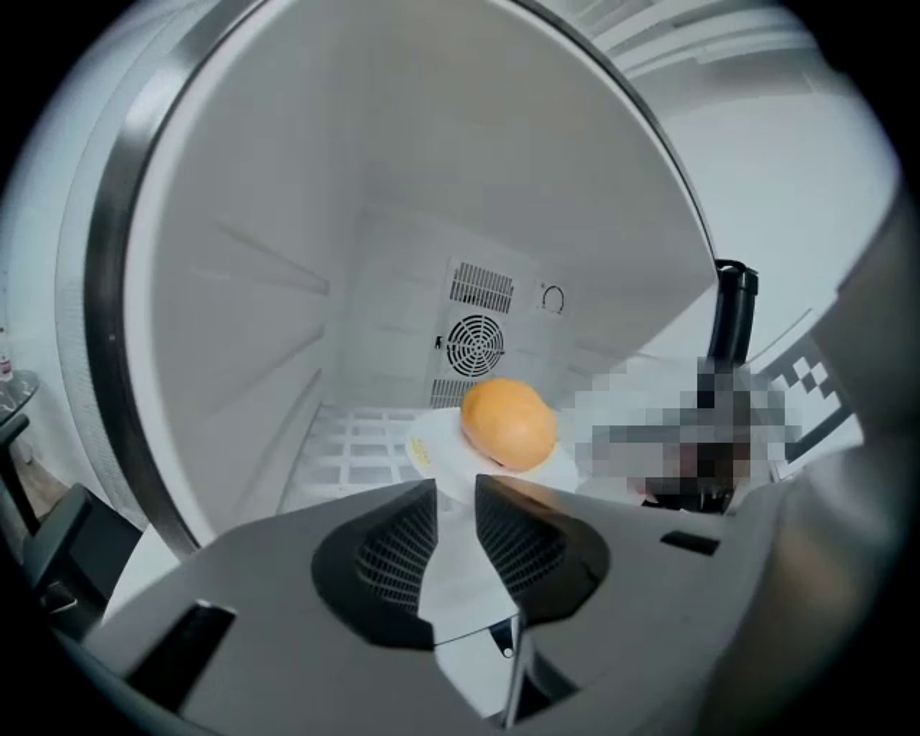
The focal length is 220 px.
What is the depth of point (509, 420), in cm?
15.0
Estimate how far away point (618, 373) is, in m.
0.259
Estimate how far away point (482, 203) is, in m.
0.172
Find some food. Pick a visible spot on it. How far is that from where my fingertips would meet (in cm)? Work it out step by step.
Where the fingertips would meet: pixel (475, 467), depth ≈ 11.0 cm
Food: pixel (506, 420), depth ≈ 15.1 cm
Ahead = object depth - fingertip depth = 15.1 - 11.0 = 4.1 cm
Right of the fingertips ≈ 2.5 cm
Down from the fingertips ≈ -1.6 cm
Distance = √(ahead² + right² + down²) = √(4.1² + 2.5² + (-1.6)²) = 5.1 cm
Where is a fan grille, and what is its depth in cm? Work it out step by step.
Position in the image: (475, 341)
Edge pixels: (453, 367), (497, 323)
Apparent span = √((497 - 453)² + (367 - 323)²) = 62 px
True span ≈ 7.9 cm
Distance from the camera = focal length × true span / apparent span = 220 × 7.9 / 62 = 28.0 cm
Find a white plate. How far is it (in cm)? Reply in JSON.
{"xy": [439, 450], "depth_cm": 17.4}
